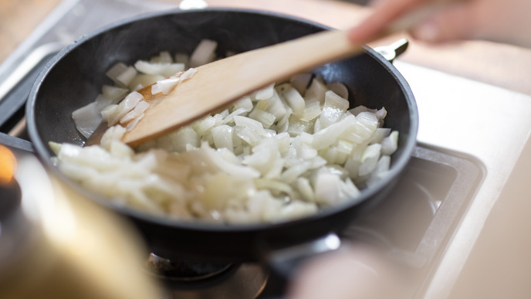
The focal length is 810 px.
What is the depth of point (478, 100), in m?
0.71
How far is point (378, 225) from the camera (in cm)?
61.5
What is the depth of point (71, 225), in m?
0.52
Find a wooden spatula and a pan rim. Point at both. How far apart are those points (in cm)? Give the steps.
Wooden spatula: pixel (251, 75), depth: about 57.6 cm
Pan rim: pixel (223, 226), depth: about 48.1 cm
Gap in the image plane: about 9.8 cm
Depth gap = 57.6 - 48.1 = 9.5 cm
Straight-line distance = sqrt(gap in the image plane^2 + depth gap^2) = sqrt(9.8^2 + 9.5^2) = 13.6 cm
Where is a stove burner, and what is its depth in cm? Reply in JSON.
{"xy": [184, 269], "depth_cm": 58.1}
